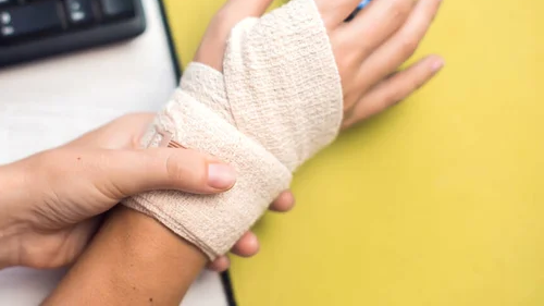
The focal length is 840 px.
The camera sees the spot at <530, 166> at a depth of 449 mm.
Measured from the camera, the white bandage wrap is 416 mm away.
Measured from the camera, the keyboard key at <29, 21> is 448 mm away.
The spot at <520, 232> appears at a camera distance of 440 mm.
